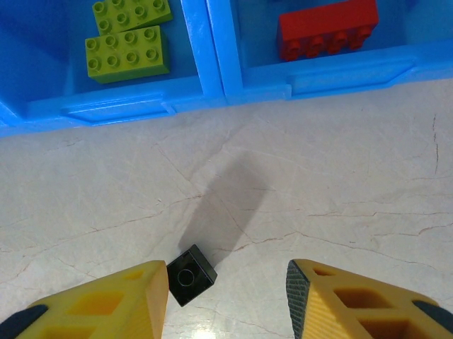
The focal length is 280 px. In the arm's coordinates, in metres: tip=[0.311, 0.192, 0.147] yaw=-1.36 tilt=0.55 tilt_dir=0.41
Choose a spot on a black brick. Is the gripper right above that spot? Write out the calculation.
Black brick: pixel (190, 275)
Going straight down, the gripper lands at: (246, 226)
Gap right in the image ~ -0.041 m
Gap up in the image ~ -0.035 m
Image right, in the arm's axes = (cos(yaw), sin(yaw)) = (cos(-1.36), sin(-1.36)) = (0.209, -0.978)
Image up, in the arm's axes = (-sin(yaw), cos(yaw)) = (0.978, 0.209)
Move = gap right * image right + gap up * image up = -0.041 * (0.209, -0.978) + (-0.035) * (0.978, 0.209) = (-0.043, 0.033) m
Target = tip + move = (0.311, 0.192) + (-0.043, 0.033) = (0.268, 0.225) m
Length of the move = sqrt((-0.043)**2 + 0.033**2) = 0.054 m
Lined up (within 0.02 m)? 0.054 >= 0.02, so no
